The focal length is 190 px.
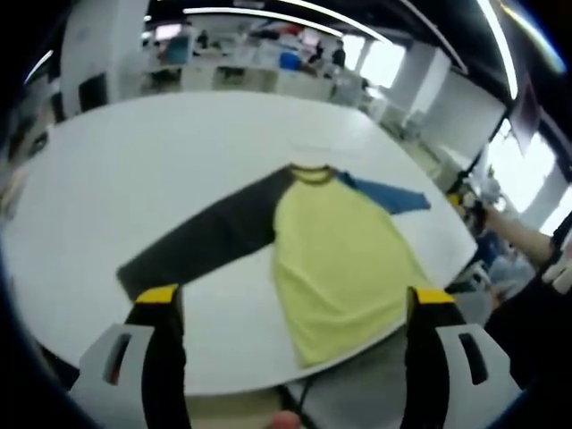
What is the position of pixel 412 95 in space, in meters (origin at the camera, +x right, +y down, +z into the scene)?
(2.710, -2.609, 3.131)

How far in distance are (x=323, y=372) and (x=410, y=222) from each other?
47.4 centimetres

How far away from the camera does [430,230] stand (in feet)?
1.675

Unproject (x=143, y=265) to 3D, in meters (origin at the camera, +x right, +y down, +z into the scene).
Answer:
(-0.253, 0.095, 0.236)

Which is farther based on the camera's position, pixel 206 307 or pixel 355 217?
pixel 355 217

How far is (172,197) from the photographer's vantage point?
342 millimetres

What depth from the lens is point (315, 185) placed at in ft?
1.579

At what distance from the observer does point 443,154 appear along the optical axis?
1806 mm

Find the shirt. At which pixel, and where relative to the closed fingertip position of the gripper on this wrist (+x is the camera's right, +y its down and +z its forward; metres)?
(335, 259), offset (0.083, 0.046, 0.229)

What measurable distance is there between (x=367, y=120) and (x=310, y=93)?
148.3cm

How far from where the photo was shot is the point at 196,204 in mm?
351

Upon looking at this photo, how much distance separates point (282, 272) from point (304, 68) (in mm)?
2617

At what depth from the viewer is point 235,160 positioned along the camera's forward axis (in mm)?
473

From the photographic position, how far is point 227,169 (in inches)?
17.39

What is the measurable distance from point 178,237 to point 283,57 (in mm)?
2523

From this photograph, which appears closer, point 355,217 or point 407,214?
point 355,217

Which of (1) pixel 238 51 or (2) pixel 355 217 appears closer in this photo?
(2) pixel 355 217

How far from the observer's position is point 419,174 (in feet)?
2.543
